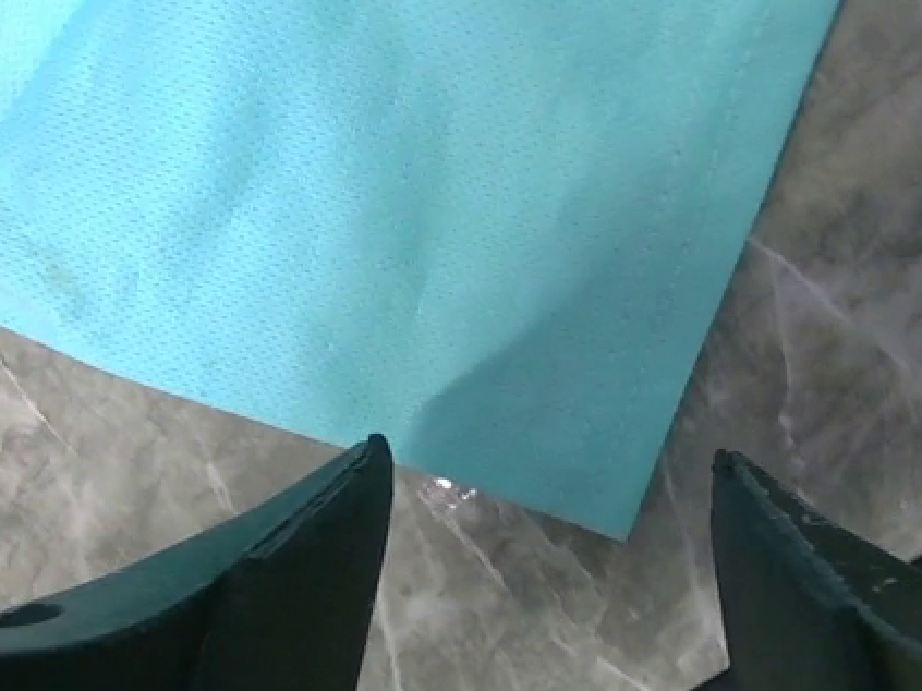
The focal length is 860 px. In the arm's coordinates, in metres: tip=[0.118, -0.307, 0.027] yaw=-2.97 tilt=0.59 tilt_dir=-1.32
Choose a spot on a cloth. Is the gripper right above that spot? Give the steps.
Cloth: at (341, 140)
Where the gripper would land: (558, 431)
Error right in the picture ≈ -0.038 m
Error up in the picture ≈ 0.053 m
Picture right, in the arm's axes = (cos(yaw), sin(yaw)) = (cos(-2.97), sin(-2.97)) = (-0.985, -0.171)
Picture up, in the arm's axes = (-sin(yaw), cos(yaw)) = (0.171, -0.985)
Move = error right × picture right + error up × picture up = -0.038 × (-0.985, -0.171) + 0.053 × (0.171, -0.985) = (0.046, -0.046) m
Target = tip + move = (0.118, -0.307) + (0.046, -0.046) = (0.164, -0.353) m
Length of the move = √(0.046² + (-0.046)²) = 0.065 m
Lined up (within 0.02 m)? 0.065 ≥ 0.02, so no
